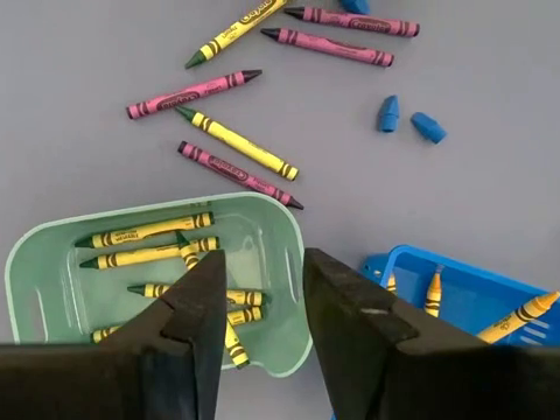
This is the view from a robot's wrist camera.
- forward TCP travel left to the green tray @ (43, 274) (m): 0.101
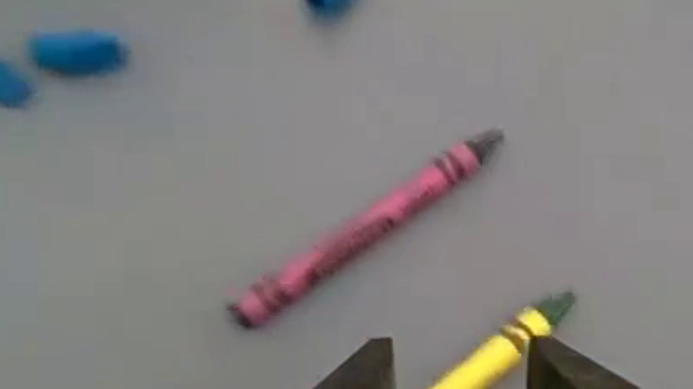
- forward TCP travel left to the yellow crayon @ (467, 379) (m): 0.035
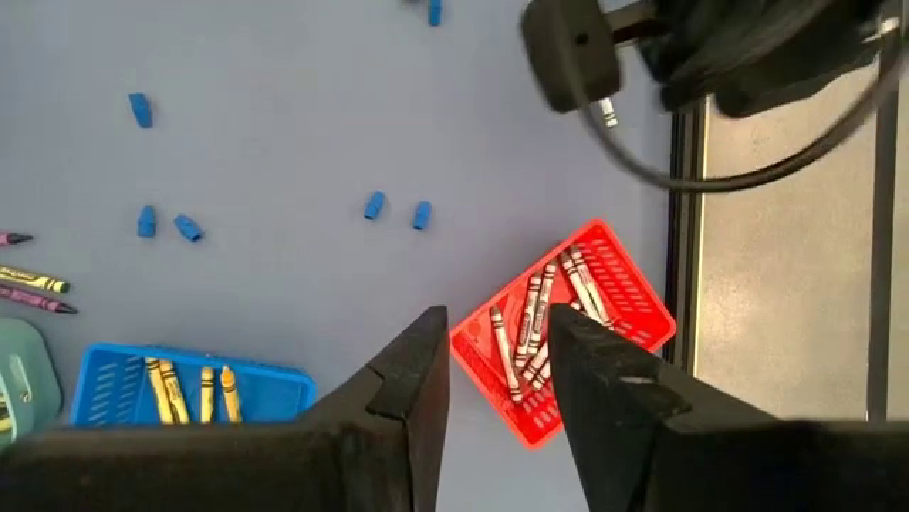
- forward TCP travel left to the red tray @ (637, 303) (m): 0.247
